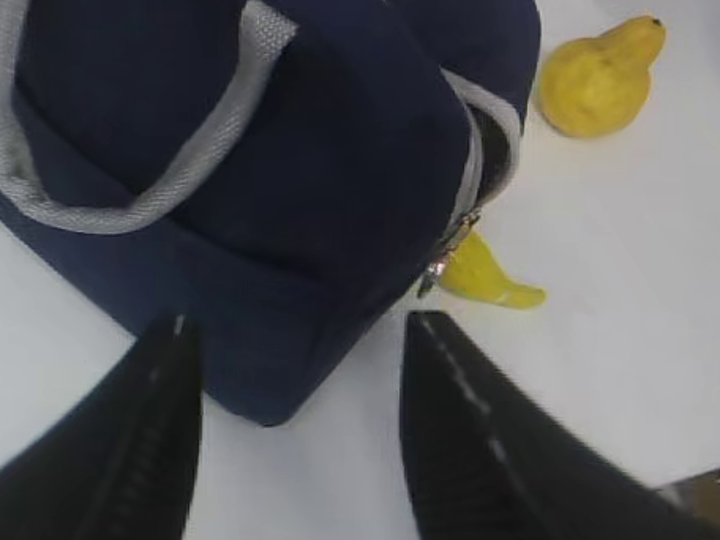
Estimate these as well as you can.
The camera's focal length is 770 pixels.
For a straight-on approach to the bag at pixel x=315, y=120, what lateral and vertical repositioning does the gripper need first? Right 0.004m; up 0.006m.
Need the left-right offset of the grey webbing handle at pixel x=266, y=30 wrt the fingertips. Left 0.009m.
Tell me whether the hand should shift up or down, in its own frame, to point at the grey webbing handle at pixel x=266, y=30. Up.
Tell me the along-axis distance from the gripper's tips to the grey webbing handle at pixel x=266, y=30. 0.101m.
